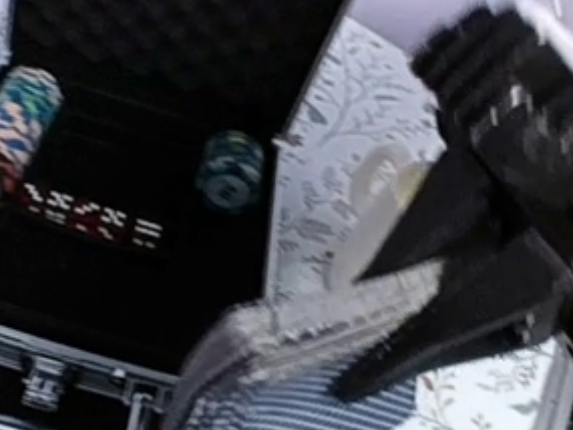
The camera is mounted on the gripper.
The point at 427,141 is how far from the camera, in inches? 24.1 inches
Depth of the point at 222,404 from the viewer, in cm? 17.1 centimetres
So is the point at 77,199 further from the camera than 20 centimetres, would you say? Yes
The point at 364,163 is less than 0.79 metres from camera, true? Yes
